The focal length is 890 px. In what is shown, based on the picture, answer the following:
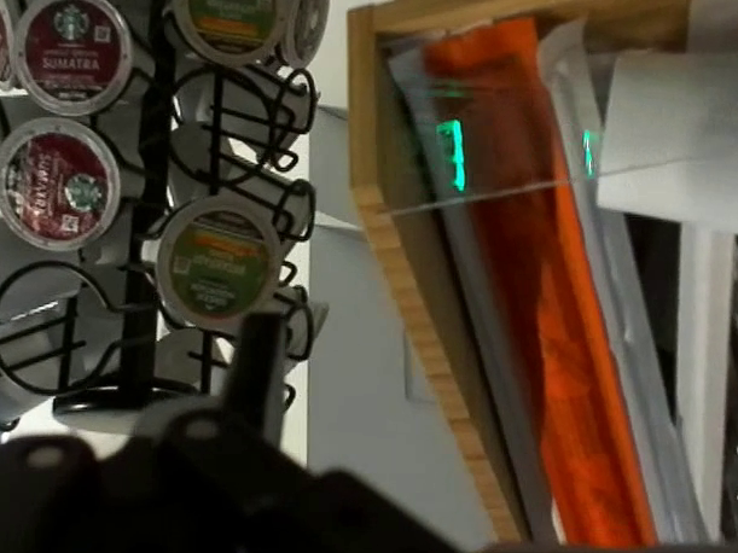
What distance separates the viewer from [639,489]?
0.28 m

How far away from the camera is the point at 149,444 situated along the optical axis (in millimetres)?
118

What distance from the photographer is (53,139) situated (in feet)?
1.06

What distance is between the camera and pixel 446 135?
0.23 meters

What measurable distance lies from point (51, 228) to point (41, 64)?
70 millimetres

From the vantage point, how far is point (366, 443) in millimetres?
738

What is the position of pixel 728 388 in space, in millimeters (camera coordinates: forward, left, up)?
(274, -109, -34)

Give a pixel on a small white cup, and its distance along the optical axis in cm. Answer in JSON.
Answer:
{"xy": [707, 137], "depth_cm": 18.9}

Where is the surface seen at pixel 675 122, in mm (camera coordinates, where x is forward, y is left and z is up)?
(192, -66, 33)

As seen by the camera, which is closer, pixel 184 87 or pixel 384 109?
pixel 384 109

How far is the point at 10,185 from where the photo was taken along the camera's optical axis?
32.9 centimetres

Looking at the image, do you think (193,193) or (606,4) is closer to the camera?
(606,4)

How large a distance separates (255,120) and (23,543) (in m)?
0.32

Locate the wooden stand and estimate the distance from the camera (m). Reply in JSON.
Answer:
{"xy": [399, 233], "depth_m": 0.214}

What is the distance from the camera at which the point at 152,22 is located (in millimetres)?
379

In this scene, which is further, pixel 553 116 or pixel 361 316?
pixel 361 316

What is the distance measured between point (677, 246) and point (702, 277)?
13 mm

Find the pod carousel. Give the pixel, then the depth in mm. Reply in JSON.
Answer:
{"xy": [157, 58], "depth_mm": 372}

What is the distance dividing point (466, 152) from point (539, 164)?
1.9cm

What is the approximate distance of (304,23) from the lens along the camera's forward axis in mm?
412
